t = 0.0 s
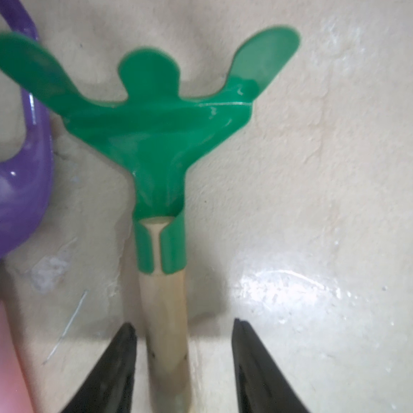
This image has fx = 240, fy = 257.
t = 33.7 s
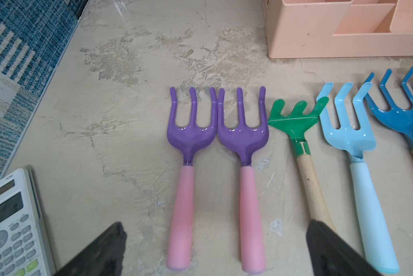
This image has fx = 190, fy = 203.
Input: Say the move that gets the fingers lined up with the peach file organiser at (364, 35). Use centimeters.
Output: right: 21, up: 8
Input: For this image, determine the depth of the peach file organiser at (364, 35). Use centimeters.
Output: 27
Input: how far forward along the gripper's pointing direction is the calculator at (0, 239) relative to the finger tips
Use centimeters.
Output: 8
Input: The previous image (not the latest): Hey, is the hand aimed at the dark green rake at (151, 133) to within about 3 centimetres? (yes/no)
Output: No.
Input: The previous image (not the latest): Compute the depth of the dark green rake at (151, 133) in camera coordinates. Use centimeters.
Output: 9
